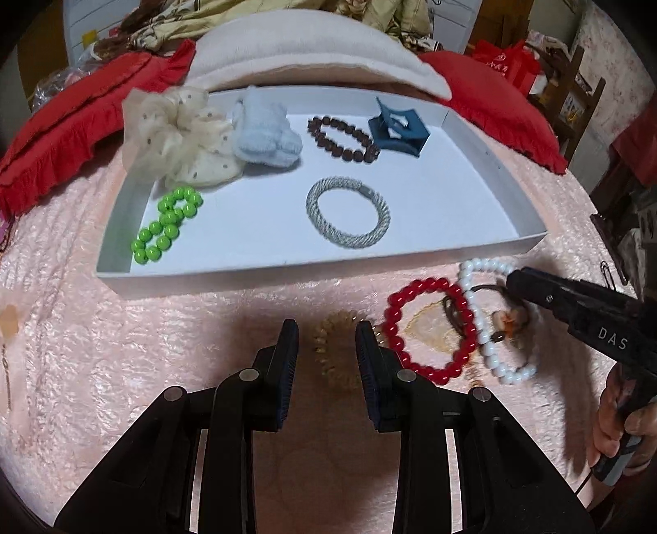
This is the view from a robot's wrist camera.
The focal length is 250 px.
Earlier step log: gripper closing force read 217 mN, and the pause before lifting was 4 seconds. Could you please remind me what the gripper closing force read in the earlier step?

The gripper closing force read 217 mN.

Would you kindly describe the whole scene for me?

A shallow white tray holding hair accessories and bracelets sits on a shiny, pale pink quilted surface, with more beaded bracelets lying in front of it. Two black gripper jaws reach in from the bottom edge, and a hand holds another black device marked ALOS on the right. Red frilled cushions, a white pillow and some rumpled fabric are in the background.

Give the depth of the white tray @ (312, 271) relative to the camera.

About 0.130 m.

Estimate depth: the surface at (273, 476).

About 0.089 m.

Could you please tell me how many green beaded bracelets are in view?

There is one green beaded bracelet.

